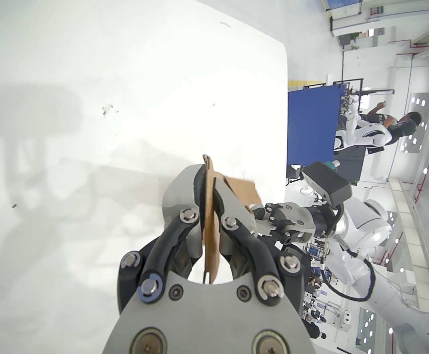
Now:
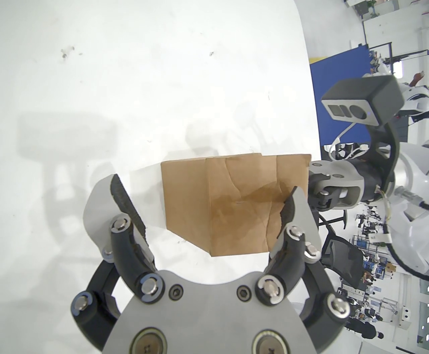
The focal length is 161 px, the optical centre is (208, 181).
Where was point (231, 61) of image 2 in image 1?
[227, 108]
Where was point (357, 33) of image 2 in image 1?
[336, 61]
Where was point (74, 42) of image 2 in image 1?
[112, 100]
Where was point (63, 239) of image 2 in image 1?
[89, 257]
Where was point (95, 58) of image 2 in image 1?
[127, 114]
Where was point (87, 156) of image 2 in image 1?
[114, 193]
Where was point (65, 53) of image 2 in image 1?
[105, 111]
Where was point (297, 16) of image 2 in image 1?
[285, 62]
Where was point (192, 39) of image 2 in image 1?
[200, 92]
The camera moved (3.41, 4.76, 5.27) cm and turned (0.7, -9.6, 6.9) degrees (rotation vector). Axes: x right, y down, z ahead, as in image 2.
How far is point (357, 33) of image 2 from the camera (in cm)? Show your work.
Match in image 1: (336, 61)
Lens distortion: too large to triangulate
Depth by eye ≈ 380.6 cm
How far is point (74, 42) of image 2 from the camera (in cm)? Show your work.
Match in image 1: (112, 100)
Lens distortion: too large to triangulate
Depth by eye ≈ 12.2 cm
